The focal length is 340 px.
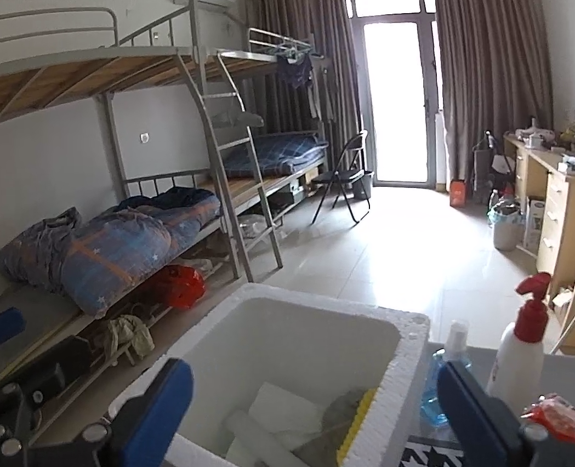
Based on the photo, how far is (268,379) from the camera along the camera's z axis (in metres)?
0.294

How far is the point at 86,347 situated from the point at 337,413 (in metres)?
0.212

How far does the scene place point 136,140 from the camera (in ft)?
8.063

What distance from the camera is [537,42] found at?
2.225 metres

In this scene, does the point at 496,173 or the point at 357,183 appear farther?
the point at 357,183

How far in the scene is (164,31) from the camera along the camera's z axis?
246.2 cm

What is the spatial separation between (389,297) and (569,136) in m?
1.900

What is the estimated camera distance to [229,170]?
296.9 centimetres

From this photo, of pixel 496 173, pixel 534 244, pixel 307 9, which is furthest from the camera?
pixel 307 9

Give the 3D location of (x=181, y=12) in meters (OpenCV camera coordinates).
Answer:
(-0.646, -1.326, 1.611)

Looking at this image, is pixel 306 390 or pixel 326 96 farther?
pixel 326 96

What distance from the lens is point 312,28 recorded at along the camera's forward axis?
10.499ft

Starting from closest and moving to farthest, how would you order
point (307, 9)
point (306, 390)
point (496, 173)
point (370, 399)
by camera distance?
1. point (370, 399)
2. point (306, 390)
3. point (496, 173)
4. point (307, 9)

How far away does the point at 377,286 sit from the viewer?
1891 millimetres

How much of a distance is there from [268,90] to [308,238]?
207.7 cm

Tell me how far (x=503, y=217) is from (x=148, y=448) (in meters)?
2.447

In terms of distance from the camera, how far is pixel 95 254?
3.730 feet

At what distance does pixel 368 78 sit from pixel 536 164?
2.109 metres

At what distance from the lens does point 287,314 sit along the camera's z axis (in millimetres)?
270

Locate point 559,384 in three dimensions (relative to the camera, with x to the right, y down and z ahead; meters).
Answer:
(0.329, 0.174, 0.276)

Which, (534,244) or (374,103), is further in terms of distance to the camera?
(374,103)

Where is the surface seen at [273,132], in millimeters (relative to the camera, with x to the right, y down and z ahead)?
(-174, -1197, 3878)

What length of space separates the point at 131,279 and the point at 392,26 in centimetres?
348.0
